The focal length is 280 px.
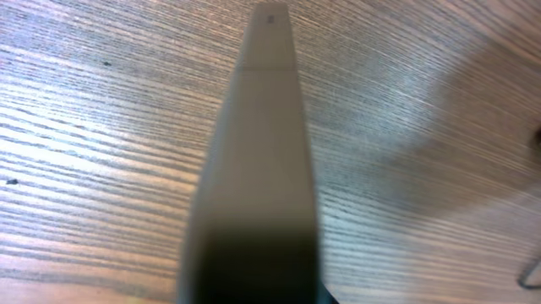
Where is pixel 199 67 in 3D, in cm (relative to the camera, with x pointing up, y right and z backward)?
(4.1, -3.5, -13.3)

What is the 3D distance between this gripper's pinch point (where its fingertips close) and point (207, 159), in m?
0.079

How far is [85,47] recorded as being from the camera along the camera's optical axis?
119 mm

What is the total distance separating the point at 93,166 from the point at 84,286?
0.103 metres

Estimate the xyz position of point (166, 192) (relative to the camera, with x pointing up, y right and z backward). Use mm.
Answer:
(-23, -63, -165)

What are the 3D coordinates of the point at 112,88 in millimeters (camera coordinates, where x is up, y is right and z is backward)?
(31, -75, -129)

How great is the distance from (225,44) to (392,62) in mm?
92

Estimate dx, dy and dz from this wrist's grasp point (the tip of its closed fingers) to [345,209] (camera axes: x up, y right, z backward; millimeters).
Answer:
(-8, 56, -107)

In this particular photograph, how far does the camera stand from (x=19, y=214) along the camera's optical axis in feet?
0.502

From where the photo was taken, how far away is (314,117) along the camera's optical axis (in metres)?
0.159

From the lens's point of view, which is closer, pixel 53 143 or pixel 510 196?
pixel 53 143

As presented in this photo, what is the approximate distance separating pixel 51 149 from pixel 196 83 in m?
0.081

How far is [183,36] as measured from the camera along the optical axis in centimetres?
12.5

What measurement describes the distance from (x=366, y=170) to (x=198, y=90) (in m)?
0.121

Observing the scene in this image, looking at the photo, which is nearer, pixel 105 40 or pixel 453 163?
pixel 105 40

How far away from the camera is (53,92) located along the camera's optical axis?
0.125 meters

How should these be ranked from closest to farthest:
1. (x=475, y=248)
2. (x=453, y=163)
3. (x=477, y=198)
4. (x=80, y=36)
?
(x=80, y=36)
(x=453, y=163)
(x=477, y=198)
(x=475, y=248)

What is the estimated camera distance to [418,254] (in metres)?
0.254

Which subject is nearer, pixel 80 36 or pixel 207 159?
pixel 80 36

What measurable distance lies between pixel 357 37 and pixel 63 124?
0.153 meters

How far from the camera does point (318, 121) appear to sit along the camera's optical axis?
0.527 feet

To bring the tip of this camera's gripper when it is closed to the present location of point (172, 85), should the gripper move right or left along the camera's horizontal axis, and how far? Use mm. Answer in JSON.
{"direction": "left", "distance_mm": 47}

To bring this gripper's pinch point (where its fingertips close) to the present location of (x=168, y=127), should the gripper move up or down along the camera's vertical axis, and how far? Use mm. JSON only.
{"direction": "up", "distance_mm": 47}

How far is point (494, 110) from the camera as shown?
0.183 m

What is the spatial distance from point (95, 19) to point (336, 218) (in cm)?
18.6

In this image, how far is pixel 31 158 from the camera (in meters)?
0.138

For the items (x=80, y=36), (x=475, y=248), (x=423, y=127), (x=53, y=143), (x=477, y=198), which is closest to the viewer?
(x=80, y=36)
